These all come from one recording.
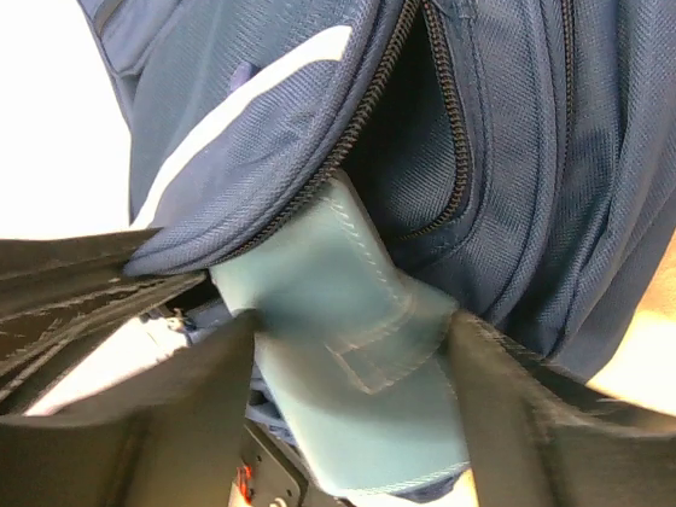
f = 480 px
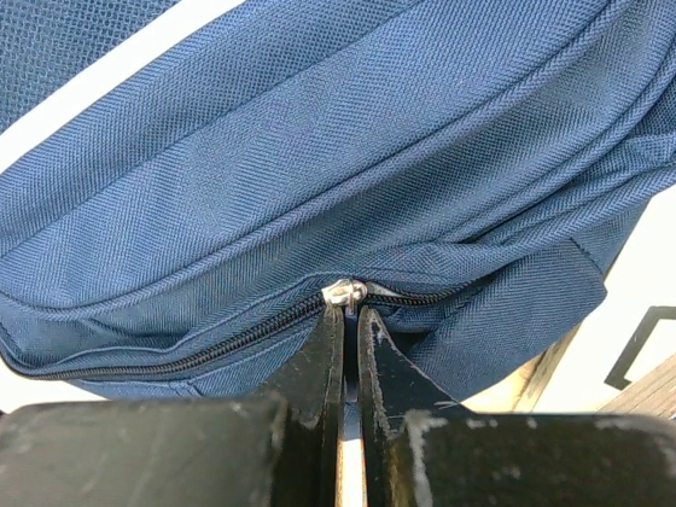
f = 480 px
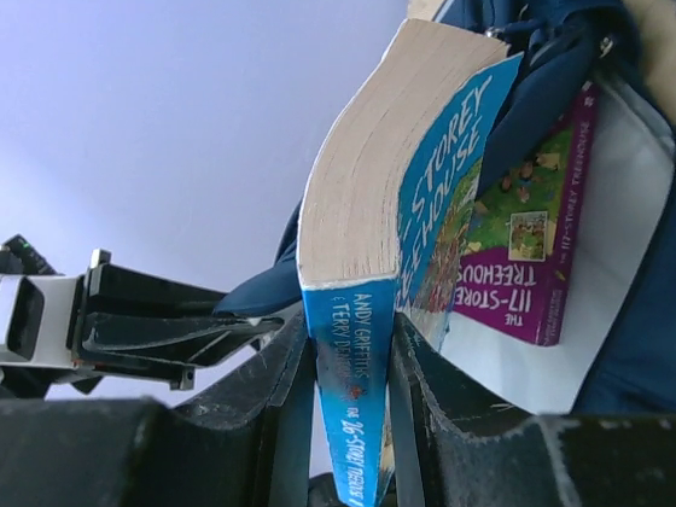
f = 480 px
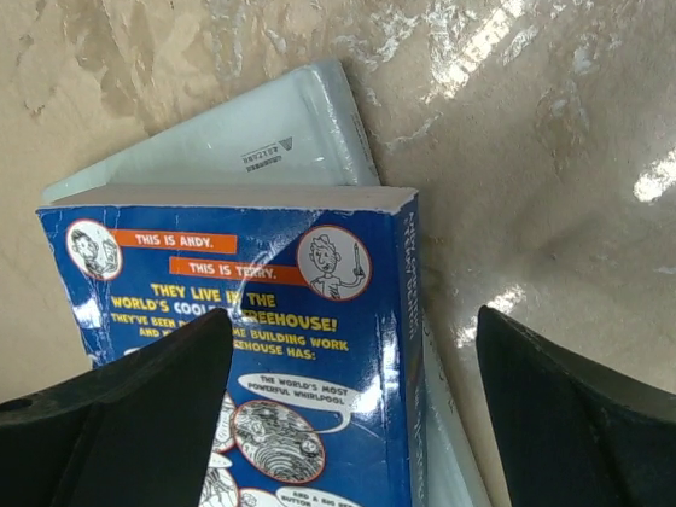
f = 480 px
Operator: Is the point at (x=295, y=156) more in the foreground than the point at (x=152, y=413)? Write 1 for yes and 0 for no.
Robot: 0
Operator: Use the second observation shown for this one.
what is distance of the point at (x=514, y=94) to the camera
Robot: approx. 12.0 cm
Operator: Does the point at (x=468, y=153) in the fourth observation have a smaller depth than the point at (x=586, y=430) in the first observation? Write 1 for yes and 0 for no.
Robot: 0
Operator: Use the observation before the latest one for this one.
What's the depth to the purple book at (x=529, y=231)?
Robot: approx. 36.6 cm
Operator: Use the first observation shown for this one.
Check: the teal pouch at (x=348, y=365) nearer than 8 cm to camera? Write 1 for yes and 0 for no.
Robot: 0
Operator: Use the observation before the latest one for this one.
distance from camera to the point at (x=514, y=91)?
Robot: approx. 27.6 cm
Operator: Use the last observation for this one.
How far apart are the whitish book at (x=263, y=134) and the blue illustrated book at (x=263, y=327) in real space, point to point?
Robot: approx. 6.4 cm
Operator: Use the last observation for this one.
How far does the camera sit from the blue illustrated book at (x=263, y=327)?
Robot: approx. 15.5 cm
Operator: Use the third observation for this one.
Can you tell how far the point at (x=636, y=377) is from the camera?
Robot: approx. 25.8 cm
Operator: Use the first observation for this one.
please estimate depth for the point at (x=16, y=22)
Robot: approx. 44.2 cm
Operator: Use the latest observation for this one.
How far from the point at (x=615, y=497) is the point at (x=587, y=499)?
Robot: approx. 0.9 cm
